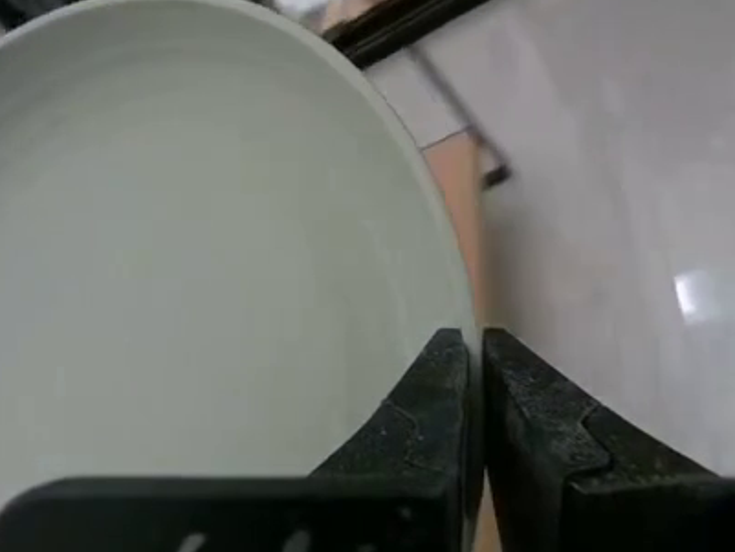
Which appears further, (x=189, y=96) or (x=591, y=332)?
(x=591, y=332)

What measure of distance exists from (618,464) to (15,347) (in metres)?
0.164

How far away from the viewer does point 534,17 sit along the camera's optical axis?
44.1cm

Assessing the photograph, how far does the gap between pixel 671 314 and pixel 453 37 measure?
12.95 inches

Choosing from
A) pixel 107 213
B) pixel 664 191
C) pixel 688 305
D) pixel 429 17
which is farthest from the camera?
pixel 429 17

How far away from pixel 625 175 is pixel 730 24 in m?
0.111

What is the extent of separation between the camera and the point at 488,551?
223 mm

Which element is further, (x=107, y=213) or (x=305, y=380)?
(x=107, y=213)

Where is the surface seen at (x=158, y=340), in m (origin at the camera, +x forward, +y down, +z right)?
(0.156, 0.016, -0.053)

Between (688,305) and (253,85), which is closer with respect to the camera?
(253,85)

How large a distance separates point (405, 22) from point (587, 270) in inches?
13.26

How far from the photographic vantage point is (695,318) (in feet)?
0.837

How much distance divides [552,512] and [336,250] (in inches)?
3.36

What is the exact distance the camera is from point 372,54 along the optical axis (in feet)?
1.833

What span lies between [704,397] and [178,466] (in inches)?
8.11

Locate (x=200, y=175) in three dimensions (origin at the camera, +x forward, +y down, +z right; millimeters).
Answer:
(152, -25, -41)

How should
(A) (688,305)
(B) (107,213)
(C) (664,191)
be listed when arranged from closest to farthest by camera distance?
(B) (107,213) → (A) (688,305) → (C) (664,191)

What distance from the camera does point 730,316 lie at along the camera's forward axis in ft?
0.805

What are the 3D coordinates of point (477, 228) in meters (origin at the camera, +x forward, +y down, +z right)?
(0.313, -0.025, 0.059)

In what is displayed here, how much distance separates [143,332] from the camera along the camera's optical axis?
0.158 metres

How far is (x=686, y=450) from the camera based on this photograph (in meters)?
0.232

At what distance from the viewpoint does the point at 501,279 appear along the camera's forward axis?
1.109ft

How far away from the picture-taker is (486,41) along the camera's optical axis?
466 mm
